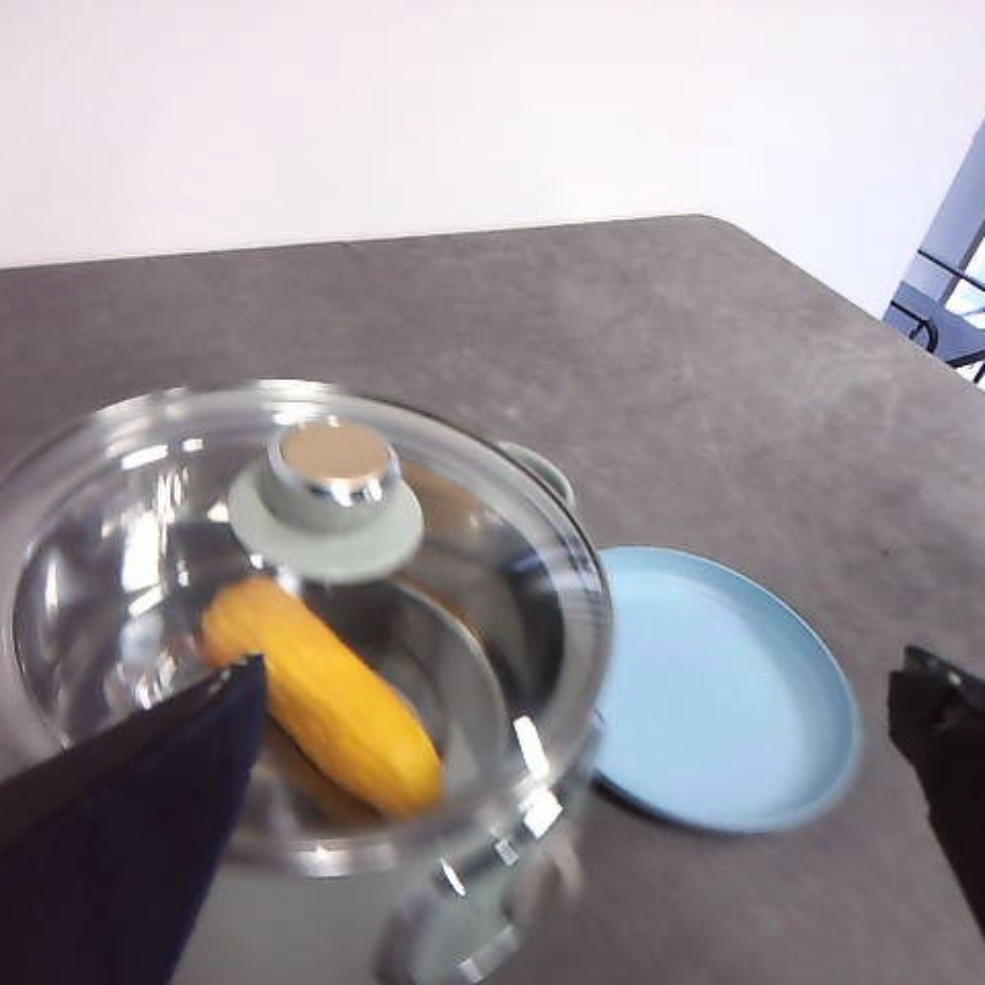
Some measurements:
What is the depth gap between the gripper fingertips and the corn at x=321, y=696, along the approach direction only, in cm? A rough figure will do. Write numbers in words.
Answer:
twenty-two centimetres
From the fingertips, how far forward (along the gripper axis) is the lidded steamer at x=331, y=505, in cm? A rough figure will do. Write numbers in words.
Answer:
nineteen centimetres
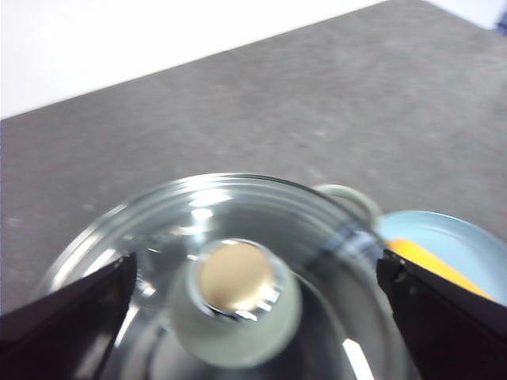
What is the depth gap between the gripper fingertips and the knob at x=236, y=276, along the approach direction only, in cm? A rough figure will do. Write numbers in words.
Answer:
four centimetres
